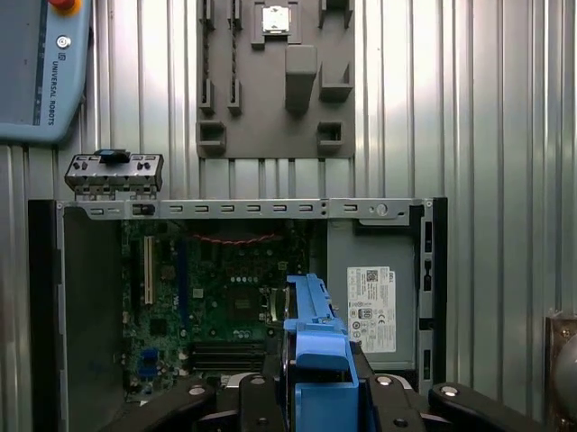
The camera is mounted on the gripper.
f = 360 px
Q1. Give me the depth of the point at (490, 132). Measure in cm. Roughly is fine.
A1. 47 centimeters

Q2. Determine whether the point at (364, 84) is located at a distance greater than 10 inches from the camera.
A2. yes

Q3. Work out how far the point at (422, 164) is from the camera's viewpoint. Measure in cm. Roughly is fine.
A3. 47 centimeters

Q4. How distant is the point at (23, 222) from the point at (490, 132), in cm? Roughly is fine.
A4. 64 centimeters

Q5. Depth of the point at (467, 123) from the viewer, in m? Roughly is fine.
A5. 0.47 meters

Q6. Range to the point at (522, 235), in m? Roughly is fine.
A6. 0.47 meters

